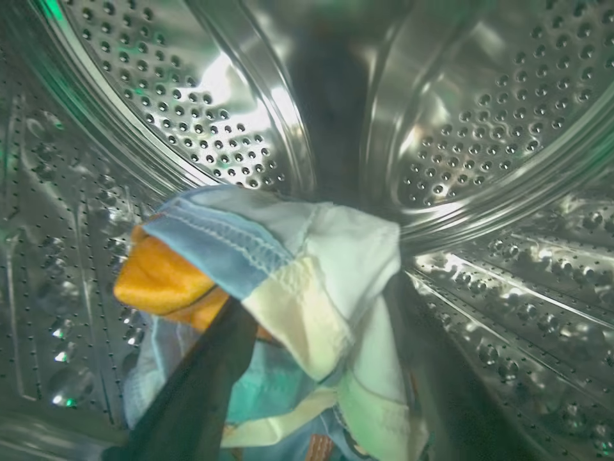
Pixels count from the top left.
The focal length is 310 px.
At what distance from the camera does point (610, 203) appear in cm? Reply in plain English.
Looks like 19.1 cm.

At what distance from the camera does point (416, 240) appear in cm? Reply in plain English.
Looks like 29.1 cm.

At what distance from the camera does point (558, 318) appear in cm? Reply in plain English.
Looks like 19.6 cm.

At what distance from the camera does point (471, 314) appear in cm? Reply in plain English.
Looks like 24.0 cm.

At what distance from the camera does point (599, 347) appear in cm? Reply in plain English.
Looks like 17.4 cm.

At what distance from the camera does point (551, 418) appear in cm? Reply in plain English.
Looks like 17.9 cm.

